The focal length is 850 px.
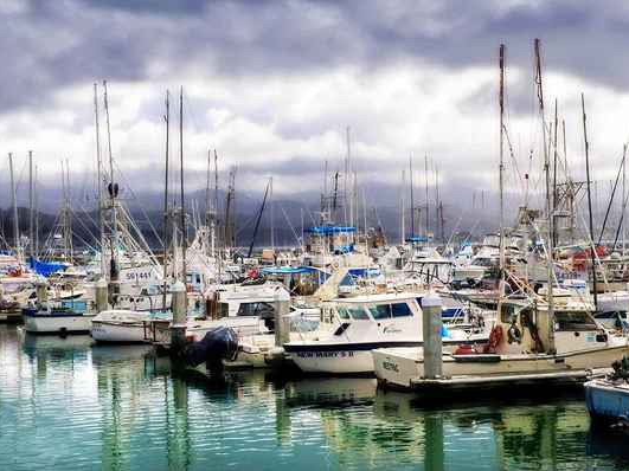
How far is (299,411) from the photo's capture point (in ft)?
85.0

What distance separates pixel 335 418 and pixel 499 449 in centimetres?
534

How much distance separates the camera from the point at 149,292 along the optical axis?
50475 mm

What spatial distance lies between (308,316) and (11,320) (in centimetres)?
2810

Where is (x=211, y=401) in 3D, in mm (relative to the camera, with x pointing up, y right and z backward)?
(-5481, -3394, -27940)

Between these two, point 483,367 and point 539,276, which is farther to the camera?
point 539,276

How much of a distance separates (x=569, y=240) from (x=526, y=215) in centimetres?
3537

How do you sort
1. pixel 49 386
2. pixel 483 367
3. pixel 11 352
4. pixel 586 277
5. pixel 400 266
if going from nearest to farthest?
pixel 483 367 → pixel 49 386 → pixel 11 352 → pixel 586 277 → pixel 400 266

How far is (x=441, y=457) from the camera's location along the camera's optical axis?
67.8 ft

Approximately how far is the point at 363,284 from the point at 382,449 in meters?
17.4

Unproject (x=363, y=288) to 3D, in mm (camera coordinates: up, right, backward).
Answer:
(-2148, 1978, -34561)

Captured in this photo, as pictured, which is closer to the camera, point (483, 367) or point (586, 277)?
point (483, 367)

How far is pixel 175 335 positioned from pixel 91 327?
9.15 m

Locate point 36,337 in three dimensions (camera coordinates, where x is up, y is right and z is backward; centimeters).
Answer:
(-578, -1570, -4785)

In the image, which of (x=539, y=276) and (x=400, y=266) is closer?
(x=539, y=276)

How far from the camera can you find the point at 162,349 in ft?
129

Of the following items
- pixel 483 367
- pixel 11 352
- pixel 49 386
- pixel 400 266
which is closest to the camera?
pixel 483 367

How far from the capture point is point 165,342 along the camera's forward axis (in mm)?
39380

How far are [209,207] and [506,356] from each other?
48985 mm

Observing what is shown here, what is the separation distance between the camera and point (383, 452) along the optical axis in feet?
69.0

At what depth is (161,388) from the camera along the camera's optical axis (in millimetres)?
30597

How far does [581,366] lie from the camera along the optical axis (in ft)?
85.9

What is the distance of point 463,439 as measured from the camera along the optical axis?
22.1m
